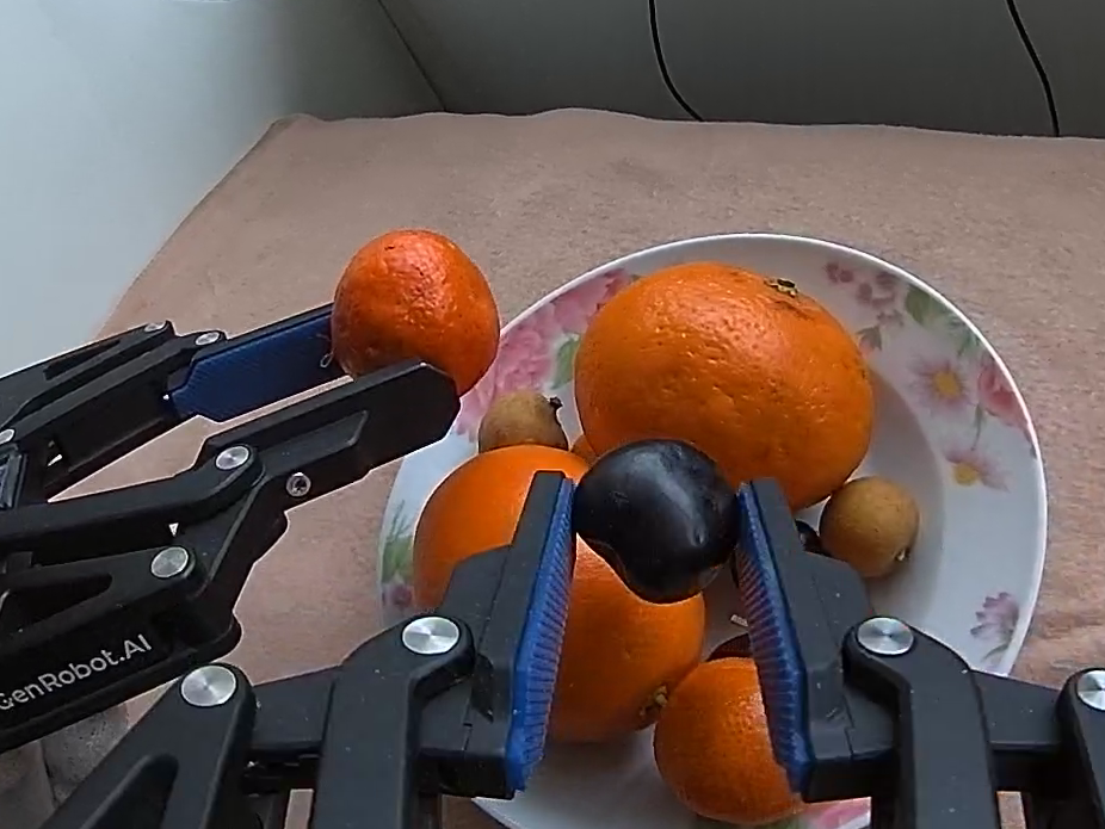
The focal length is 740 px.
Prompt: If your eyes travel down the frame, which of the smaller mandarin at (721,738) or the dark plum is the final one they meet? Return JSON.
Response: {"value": "the smaller mandarin"}

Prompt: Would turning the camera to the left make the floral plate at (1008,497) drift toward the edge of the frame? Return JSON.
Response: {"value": "yes"}

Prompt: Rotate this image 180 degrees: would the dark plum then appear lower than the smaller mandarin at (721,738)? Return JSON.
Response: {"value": "yes"}

